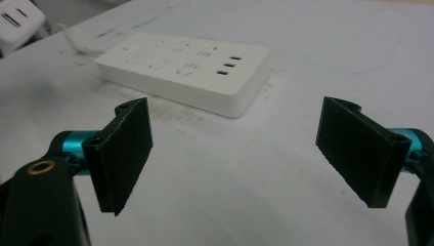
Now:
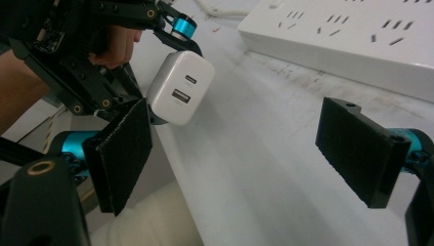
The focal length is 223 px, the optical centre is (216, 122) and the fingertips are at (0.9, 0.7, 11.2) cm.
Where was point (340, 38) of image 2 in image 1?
[161, 71]
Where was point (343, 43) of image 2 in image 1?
[162, 74]
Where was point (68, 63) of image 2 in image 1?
out of view
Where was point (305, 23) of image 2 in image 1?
[143, 61]
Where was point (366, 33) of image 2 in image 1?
[175, 69]
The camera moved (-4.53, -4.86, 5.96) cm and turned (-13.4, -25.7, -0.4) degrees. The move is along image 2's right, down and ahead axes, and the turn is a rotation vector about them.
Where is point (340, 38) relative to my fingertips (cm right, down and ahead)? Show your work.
Match in image 1: (161, 71)
Lens distortion: small
With the camera's turn undone = (161, 71) rotated by (13.4, 25.7, 0.4) degrees = (264, 12)
Disparity in x = 264 - 340 = -76 px
Pixels from centre = 264 - 216 = 48 px
Depth = (focal length * move right - pixels from centre * move ahead) / disparity = (223 * (-4.53) - 48 * 5.96) / (-76) = (-1010.19 - 286.08) / (-76) = -1296.27 / (-76) = 17.1 cm
Right of the camera = (x - centre x) * depth / focal length = (340 - 216) * 17.1 / 223 = 9.5 cm
Down from the camera = (y - centre y) * depth / focal length = (38 - 122) * 17.1 / 223 = -6.4 cm
From the fingertips = (right, down, depth) - fingertips = (9.5, -6.4, 17.1) - (0.9, 0.7, 11.2) = (8.6, -7.1, 5.9) cm
Would closing now pinch that exact spot? no
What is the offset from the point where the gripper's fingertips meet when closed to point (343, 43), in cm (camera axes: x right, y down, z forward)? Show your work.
Match in image 1: (162, 74)
Lens distortion: small
With the camera's turn undone = (162, 74) rotated by (13.4, 25.7, 0.4) degrees = (265, 15)
Disparity in x = 265 - 343 = -78 px
Pixels from centre = 265 - 216 = 49 px
Depth = (focal length * move right - pixels from centre * move ahead) / disparity = (223 * (-4.53) - 49 * 5.96) / (-78) = (-1010.19 - 292.04) / (-78) = -1302.23 / (-78) = 16.7 cm
Right of the camera = (x - centre x) * depth / focal length = (343 - 216) * 16.7 / 223 = 9.5 cm
Down from the camera = (y - centre y) * depth / focal length = (43 - 122) * 16.7 / 223 = -5.9 cm
From the fingertips = (right, down, depth) - fingertips = (9.5, -5.9, 16.7) - (0.9, 0.7, 11.2) = (8.6, -6.6, 5.5) cm
Would closing now pinch that exact spot? no
